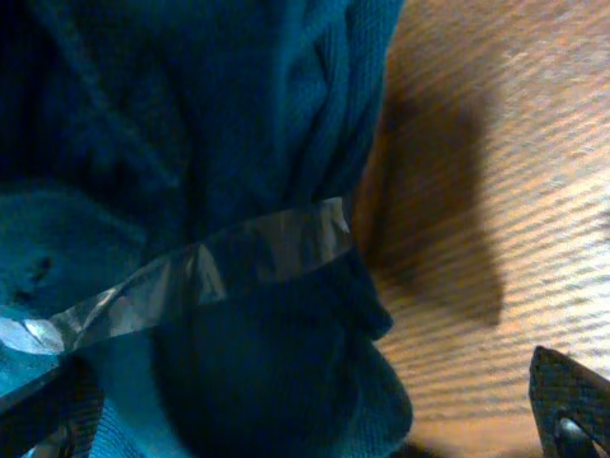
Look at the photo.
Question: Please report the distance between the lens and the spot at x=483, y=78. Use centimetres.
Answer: roughly 9.3 centimetres

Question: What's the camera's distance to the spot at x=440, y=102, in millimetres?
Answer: roughly 98 millimetres

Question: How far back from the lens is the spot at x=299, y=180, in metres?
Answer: roughly 0.091 metres

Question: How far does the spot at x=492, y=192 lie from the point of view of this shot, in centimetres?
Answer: roughly 10.1 centimetres

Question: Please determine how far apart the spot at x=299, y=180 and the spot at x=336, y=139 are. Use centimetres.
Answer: roughly 1.3 centimetres

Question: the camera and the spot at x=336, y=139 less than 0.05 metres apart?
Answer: no

